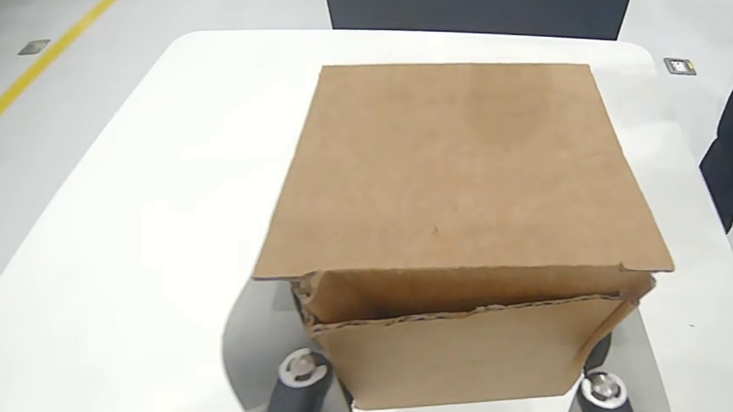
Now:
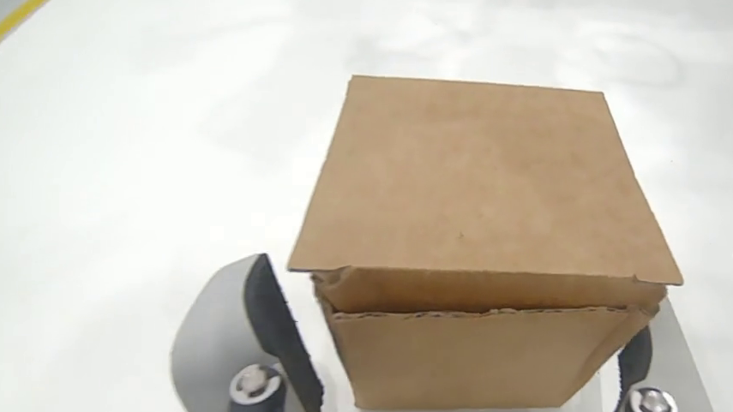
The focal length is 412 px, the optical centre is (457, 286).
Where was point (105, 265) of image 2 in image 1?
[188, 374]
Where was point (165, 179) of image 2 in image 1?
[220, 304]
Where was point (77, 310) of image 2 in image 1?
[174, 409]
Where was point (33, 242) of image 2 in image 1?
[133, 360]
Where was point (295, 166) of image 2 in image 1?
hidden
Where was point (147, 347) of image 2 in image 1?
out of view
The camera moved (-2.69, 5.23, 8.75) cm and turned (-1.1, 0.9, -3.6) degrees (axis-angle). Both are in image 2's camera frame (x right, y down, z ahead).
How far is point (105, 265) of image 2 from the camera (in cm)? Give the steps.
Same point in image 1: (188, 374)
Lens distortion: too large to triangulate
Depth by eye ≈ 18.1 cm
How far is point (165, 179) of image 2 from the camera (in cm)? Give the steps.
Same point in image 1: (220, 304)
Lens distortion: too large to triangulate
Depth by eye ≈ 20.9 cm
